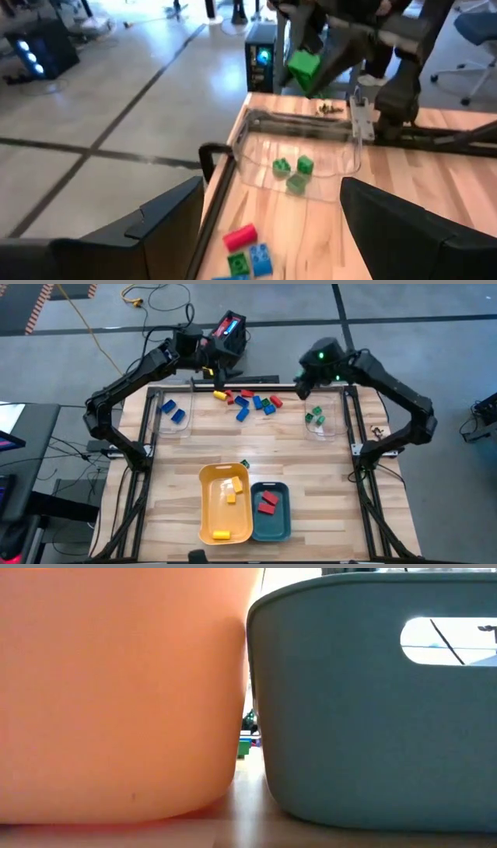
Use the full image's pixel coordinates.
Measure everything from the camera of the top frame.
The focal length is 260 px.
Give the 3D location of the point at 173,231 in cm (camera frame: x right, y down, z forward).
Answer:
(-2.1, 2.6, 7.3)

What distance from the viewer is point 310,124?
2.272 ft

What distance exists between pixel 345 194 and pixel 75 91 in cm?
310.1

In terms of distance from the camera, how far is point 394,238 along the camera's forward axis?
2.80 inches

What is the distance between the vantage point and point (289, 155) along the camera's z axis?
25.18 inches

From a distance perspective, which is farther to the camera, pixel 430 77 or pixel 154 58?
pixel 154 58

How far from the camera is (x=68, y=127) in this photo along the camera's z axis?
7.028ft

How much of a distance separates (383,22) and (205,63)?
278.6cm

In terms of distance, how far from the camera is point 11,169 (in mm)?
1812

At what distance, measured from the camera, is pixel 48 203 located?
1582 millimetres

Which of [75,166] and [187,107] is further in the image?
[187,107]

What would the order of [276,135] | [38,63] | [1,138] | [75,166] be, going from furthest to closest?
[38,63] → [1,138] → [75,166] → [276,135]

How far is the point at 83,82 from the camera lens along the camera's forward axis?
268.5 cm

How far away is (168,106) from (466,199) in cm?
215.3

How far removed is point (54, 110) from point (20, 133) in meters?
0.32

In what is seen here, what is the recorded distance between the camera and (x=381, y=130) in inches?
25.31

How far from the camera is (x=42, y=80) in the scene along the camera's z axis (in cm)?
276.8

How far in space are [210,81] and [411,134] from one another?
2157 millimetres

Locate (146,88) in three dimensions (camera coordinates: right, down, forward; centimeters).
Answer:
(-100.3, -50.9, 253.5)

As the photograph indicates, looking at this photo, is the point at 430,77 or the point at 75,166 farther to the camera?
the point at 430,77

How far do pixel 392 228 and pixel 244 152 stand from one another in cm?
58.4

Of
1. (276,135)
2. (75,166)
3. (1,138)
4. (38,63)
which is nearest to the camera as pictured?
(276,135)

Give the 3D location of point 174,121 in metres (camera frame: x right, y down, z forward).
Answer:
(-0.609, -0.157, 2.124)
